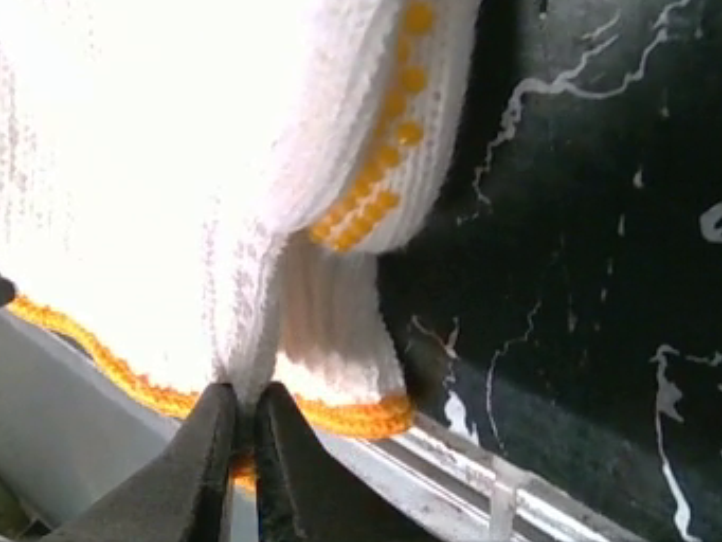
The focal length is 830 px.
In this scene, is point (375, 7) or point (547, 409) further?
point (547, 409)

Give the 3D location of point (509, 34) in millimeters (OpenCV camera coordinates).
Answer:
(17, -27, 98)

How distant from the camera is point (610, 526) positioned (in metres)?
0.149

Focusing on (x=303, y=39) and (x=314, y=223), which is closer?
(x=303, y=39)

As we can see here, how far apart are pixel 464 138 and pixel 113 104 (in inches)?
2.05

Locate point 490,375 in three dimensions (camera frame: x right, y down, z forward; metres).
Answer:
(0.021, 0.018, 0.143)

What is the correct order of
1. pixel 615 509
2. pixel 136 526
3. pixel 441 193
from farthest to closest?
1. pixel 615 509
2. pixel 441 193
3. pixel 136 526

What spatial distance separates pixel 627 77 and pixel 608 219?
0.065 ft

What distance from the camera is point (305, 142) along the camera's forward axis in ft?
0.318

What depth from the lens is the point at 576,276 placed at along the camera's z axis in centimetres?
11.6

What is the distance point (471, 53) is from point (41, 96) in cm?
7.3

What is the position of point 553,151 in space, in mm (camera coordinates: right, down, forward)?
(23, -14, 104)

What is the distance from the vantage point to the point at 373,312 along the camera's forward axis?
0.142 metres

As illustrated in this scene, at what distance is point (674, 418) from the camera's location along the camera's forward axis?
0.121 m

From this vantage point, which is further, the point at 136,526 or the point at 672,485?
the point at 672,485

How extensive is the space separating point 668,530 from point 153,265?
94 mm

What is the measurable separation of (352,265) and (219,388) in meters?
0.030

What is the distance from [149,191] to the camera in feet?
0.416

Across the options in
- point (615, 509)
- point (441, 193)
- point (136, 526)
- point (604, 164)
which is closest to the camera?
point (136, 526)

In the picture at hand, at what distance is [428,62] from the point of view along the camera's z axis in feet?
0.304

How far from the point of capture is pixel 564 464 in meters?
0.146

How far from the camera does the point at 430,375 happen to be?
15.5cm
